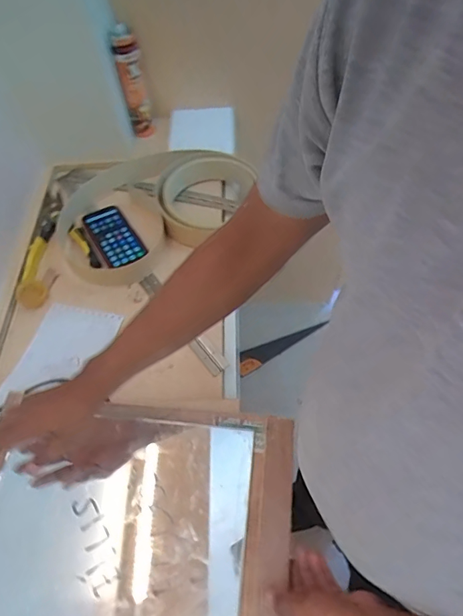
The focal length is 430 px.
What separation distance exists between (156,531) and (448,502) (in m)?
0.388

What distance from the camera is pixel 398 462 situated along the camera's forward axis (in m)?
0.265

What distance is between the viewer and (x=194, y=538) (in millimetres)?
521

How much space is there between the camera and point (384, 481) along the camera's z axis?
0.280m

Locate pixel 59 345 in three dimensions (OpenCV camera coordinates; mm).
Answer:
(-283, 61, 700)

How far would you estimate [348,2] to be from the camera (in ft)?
0.791

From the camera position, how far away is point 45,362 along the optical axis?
0.685 meters

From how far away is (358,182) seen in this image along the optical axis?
26.3 cm

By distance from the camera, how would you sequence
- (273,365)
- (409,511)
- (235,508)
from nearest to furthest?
(409,511)
(235,508)
(273,365)

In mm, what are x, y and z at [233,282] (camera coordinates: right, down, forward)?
(2, -26, 448)

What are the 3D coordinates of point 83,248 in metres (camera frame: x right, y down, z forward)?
(-0.275, -0.111, 0.794)

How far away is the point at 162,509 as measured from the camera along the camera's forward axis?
534mm

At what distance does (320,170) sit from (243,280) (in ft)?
0.555

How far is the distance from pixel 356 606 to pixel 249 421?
246mm

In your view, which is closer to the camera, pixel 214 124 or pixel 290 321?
pixel 214 124

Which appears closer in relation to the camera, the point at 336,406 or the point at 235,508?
the point at 336,406

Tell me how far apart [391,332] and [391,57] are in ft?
0.502

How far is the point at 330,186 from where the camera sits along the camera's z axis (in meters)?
0.298

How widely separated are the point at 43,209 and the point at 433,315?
0.823 metres

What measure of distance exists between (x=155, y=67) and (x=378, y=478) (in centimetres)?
89.6

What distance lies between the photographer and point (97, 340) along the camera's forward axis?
708 millimetres

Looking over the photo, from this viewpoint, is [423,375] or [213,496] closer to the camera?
[423,375]

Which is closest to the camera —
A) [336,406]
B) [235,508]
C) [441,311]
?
[441,311]
